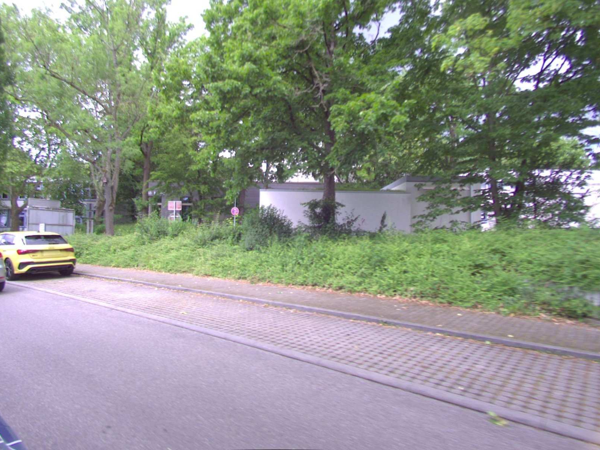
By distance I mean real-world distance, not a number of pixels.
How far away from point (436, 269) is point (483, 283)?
949 mm

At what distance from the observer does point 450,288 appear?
7.13 metres

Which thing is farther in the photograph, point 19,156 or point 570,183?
point 19,156

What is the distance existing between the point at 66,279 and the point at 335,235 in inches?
330

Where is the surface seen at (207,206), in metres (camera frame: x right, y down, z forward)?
(-7.93, -1.58, 31.70)

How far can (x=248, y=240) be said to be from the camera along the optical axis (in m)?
12.0

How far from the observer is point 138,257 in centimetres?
1385

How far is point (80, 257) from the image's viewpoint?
1518 centimetres

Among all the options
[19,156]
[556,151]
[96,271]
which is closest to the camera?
[556,151]

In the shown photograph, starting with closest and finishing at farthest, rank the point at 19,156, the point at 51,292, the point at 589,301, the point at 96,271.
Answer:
1. the point at 589,301
2. the point at 51,292
3. the point at 96,271
4. the point at 19,156

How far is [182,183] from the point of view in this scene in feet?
108

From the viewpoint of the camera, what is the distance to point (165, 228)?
14899mm

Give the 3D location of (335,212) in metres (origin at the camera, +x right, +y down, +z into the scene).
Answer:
(1.28, -0.43, 13.68)

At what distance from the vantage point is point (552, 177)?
11.9 m

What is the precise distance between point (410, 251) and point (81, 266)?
1245cm

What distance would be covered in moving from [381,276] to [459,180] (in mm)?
8017

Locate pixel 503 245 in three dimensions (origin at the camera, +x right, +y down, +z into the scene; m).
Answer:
(4.21, 0.41, 8.03)

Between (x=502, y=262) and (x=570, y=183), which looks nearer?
(x=502, y=262)

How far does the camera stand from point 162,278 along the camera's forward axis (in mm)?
10658

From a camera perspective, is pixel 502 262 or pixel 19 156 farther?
pixel 19 156

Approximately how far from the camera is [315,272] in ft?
30.5

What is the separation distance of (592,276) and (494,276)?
1591mm

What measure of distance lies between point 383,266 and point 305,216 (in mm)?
7839
